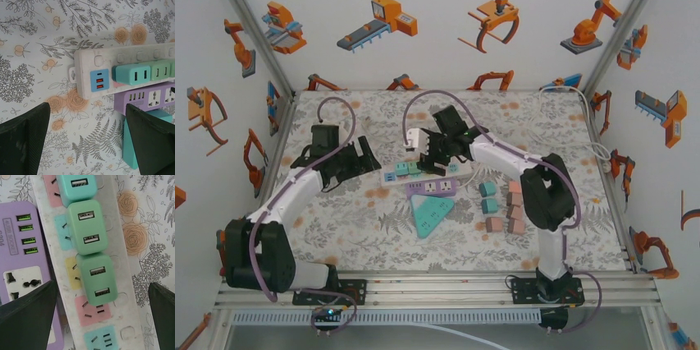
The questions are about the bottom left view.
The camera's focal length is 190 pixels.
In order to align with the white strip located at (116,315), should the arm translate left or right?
right
